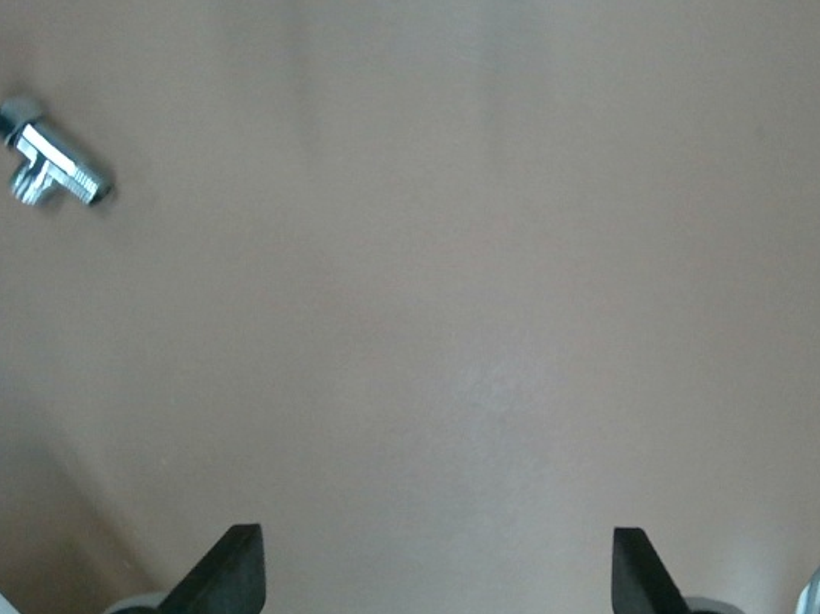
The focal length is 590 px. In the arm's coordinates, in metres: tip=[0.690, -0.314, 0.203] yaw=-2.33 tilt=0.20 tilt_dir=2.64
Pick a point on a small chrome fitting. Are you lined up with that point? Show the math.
Small chrome fitting: pixel (48, 156)
Going straight down, the gripper lands at: (440, 345)
Gap right in the picture ≈ -0.201 m
Gap up in the picture ≈ 0.115 m
Picture right, in the arm's axes = (cos(yaw), sin(yaw)) = (cos(-2.33), sin(-2.33)) = (-0.688, -0.725)
Picture up, in the arm's axes = (-sin(yaw), cos(yaw)) = (0.725, -0.688)
Move = gap right × picture right + gap up × picture up = -0.201 × (-0.688, -0.725) + 0.115 × (0.725, -0.688) = (0.222, 0.067) m
Goal = tip + move = (0.690, -0.314) + (0.222, 0.067) = (0.912, -0.247) m
Distance to move = √(0.222² + 0.067²) = 0.232 m
Lined up (within 0.02 m)? 0.232 ≥ 0.02, so no
